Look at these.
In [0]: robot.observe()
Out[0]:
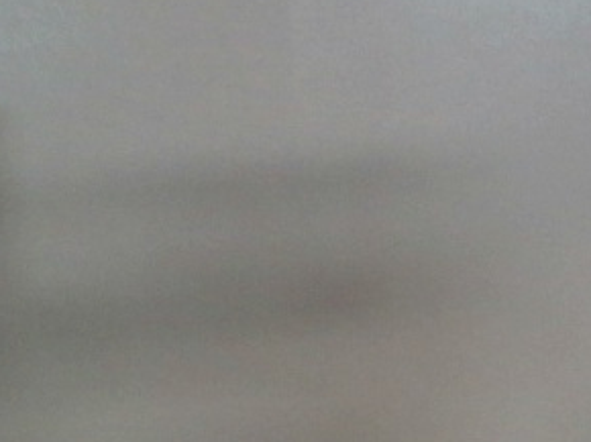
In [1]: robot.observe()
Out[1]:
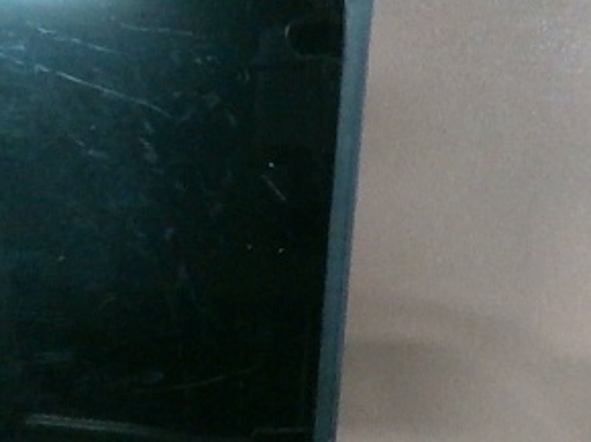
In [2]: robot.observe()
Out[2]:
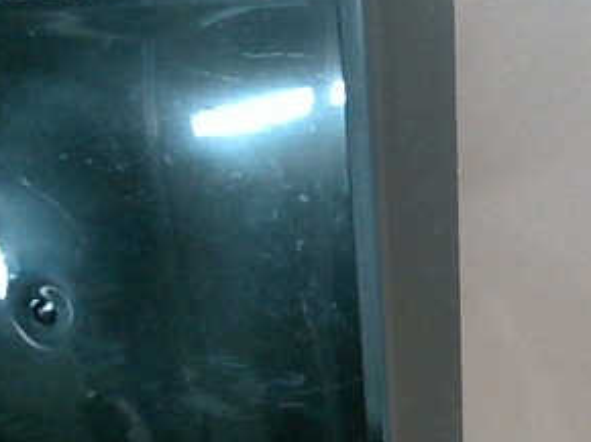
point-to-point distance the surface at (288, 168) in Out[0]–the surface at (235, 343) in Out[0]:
16.0 cm
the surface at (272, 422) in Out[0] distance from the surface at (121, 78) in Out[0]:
31.6 cm
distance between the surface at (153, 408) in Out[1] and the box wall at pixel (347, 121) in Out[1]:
14.3 cm
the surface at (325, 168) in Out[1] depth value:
20.8 cm
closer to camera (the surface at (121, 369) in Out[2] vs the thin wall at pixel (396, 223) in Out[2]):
the thin wall at pixel (396, 223) in Out[2]
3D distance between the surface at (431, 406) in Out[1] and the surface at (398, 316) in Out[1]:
3.0 cm
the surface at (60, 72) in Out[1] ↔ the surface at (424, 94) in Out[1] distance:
9.5 cm
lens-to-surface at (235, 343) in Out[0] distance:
69.5 cm
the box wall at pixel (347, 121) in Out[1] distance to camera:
11.6 cm
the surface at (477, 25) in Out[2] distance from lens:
27.8 cm
